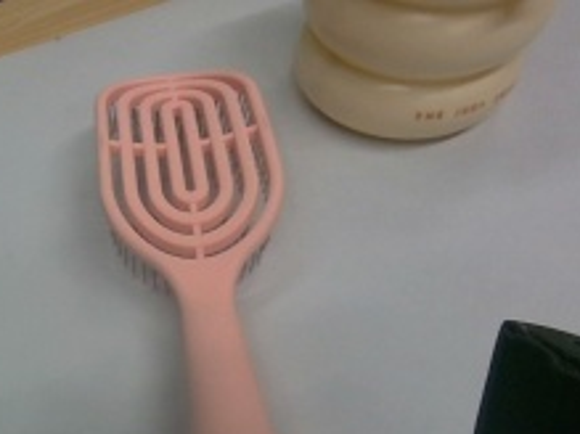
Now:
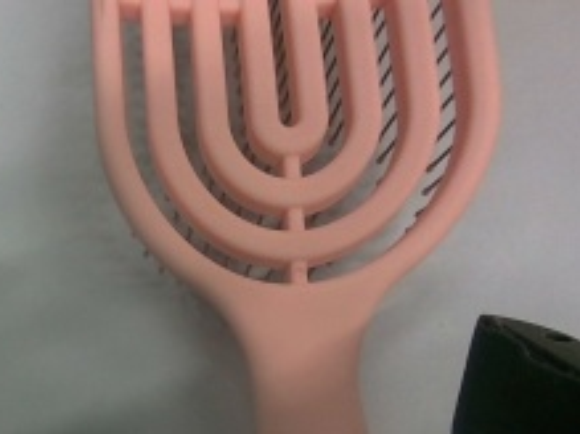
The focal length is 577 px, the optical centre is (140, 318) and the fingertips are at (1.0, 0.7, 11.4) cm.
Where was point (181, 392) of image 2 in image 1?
[147, 350]
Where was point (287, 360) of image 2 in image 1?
[196, 294]
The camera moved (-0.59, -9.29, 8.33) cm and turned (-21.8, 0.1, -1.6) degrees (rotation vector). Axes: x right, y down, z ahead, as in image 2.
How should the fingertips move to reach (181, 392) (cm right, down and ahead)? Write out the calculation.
Same point in image 1: (147, 350)
Lens distortion: small
Without the rotation = (147, 350) rotated by (21.8, -0.1, 1.6) degrees = (149, 124)
Disparity in y = 124 - 392 = -268 px
Pixels from centre = 124 - 318 = -194 px
Depth = (focal length * move down - pixels from centre * move ahead) / disparity = (577 * (-9.29) - (-194) * 8.33) / (-268) = (-5360.33 - (-1616.02)) / (-268) = -3744.31 / (-268) = 14.0 cm
Right of the camera = (x - centre x) * depth / focal length = (181 - 140) * 14.0 / 577 = 1.0 cm
Down from the camera = (y - centre y) * depth / focal length = (392 - 318) * 14.0 / 577 = 1.8 cm
From the fingertips = (right, down, depth) - fingertips = (1.0, 1.8, 14.0) - (1.0, 0.7, 11.4) = (0.0, 1.1, 2.6) cm
Would the fingertips close on that exact spot? no
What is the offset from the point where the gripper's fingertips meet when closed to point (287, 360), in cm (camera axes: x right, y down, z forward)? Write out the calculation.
Same point in image 1: (196, 294)
Lens distortion: small
Without the rotation = (196, 294) rotated by (21.8, -0.1, 1.6) degrees = (204, 61)
Disparity in y = 61 - 360 = -299 px
Pixels from centre = 61 - 318 = -257 px
Depth = (focal length * move down - pixels from centre * move ahead) / disparity = (577 * (-9.29) - (-257) * 8.33) / (-299) = (-5360.33 - (-2140.81)) / (-299) = -3219.52 / (-299) = 10.8 cm
Right of the camera = (x - centre x) * depth / focal length = (287 - 140) * 10.8 / 577 = 2.8 cm
Down from the camera = (y - centre y) * depth / focal length = (360 - 318) * 10.8 / 577 = 0.8 cm
From the fingertips = (right, down, depth) - fingertips = (2.8, 0.8, 10.8) - (1.0, 0.7, 11.4) = (1.8, 0.1, -0.6) cm
Would the fingertips close on that exact spot? yes
